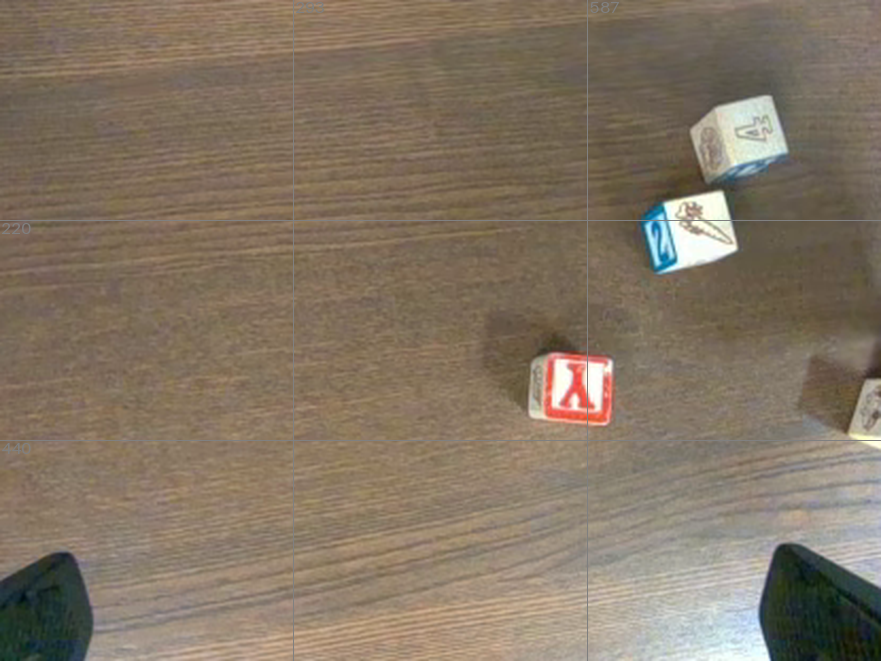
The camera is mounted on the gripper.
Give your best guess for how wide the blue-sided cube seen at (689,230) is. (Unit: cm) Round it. 4
